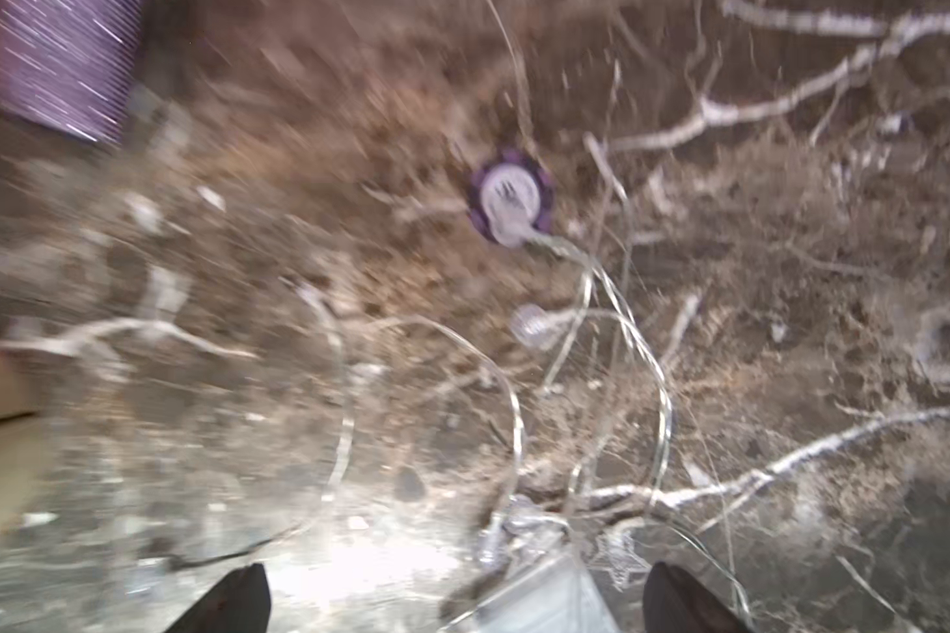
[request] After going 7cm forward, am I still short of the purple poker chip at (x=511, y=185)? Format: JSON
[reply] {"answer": true}
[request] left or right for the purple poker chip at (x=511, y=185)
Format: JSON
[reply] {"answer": "right"}
